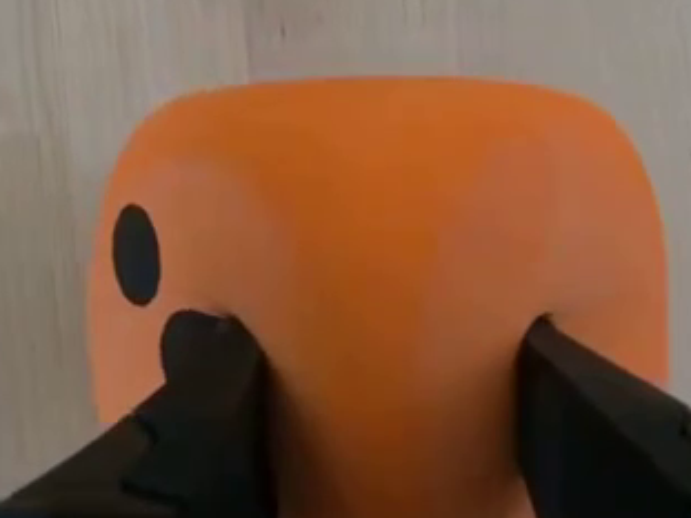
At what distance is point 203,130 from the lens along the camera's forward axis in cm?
10.4

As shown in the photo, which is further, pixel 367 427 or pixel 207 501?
pixel 367 427

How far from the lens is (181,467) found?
64mm

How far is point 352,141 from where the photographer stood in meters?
0.093

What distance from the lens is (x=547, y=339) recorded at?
98mm

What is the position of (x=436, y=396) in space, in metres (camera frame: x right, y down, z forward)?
(0.011, 0.017, 0.091)

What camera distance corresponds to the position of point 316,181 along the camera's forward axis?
0.091m

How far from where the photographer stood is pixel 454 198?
0.091 m

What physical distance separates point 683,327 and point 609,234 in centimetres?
9.0

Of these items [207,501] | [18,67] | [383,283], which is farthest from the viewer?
[18,67]

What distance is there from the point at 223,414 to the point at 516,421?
4.7 centimetres

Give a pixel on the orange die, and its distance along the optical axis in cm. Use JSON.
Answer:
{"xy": [376, 301], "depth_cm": 8.9}

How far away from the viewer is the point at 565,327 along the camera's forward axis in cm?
10.0

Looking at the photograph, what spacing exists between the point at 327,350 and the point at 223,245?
0.022 metres

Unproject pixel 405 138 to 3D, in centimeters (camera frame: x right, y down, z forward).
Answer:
(0.8, -1.6, 9.3)

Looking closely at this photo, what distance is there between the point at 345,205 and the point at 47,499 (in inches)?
1.86

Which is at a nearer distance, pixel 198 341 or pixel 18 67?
pixel 198 341

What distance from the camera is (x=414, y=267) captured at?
0.089 metres
